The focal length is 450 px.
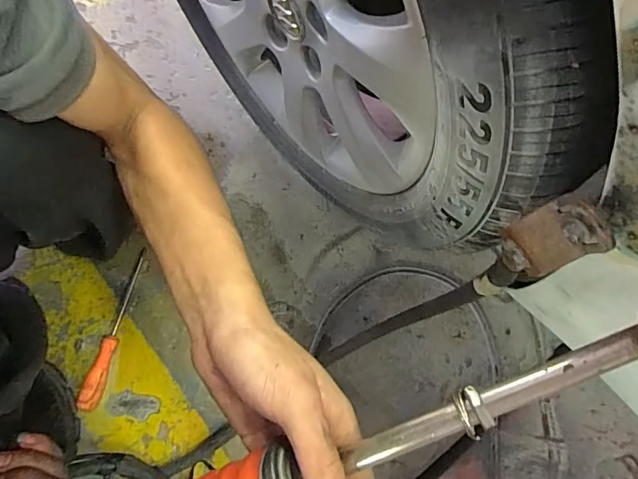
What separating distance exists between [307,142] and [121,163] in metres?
0.342

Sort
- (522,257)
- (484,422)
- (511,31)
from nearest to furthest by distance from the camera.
(484,422) < (511,31) < (522,257)

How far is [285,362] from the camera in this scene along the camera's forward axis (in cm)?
25.2

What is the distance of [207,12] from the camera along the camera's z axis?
64.2 cm

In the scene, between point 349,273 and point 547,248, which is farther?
point 349,273

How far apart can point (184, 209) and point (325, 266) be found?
0.437 meters

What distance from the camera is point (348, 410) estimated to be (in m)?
0.269

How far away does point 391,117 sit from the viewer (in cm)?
42.8

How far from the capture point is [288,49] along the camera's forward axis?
0.547 m

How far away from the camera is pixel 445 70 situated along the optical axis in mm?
298

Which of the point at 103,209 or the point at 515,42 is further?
the point at 103,209

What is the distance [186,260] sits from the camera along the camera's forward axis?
321 millimetres

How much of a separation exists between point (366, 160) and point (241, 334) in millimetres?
334

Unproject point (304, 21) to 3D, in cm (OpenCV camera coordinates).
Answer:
(-1.5, -23.1, 47.4)

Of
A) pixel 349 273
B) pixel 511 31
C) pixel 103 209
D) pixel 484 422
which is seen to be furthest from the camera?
pixel 349 273

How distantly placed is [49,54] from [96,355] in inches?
22.01

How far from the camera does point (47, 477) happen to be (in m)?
0.382

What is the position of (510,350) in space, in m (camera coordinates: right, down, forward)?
(0.313, 0.182, 0.730)

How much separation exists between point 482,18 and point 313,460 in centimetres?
25.9

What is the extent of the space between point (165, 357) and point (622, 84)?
2.308ft

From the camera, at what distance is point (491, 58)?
265mm

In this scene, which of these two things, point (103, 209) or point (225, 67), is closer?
point (103, 209)

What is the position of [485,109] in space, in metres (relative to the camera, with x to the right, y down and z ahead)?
(0.109, -0.085, 0.292)
